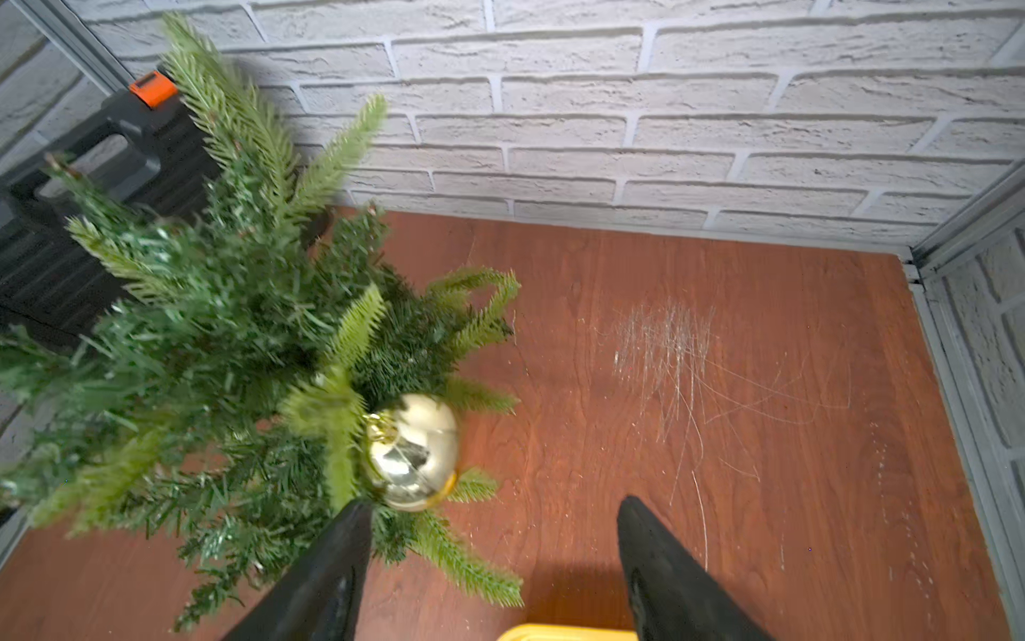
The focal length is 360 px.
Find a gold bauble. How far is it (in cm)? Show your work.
Pixel: (414, 432)
Endpoints: (367, 452), (458, 452)
Span in the image = 458 − 367 = 91 px
Real span ≈ 4.4 cm
Depth = focal length × real span ÷ span in the image = 360 × 4.4 ÷ 91 = 17.4 cm
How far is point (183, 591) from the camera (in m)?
0.426
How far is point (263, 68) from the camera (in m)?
0.501
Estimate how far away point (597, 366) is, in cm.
47.2
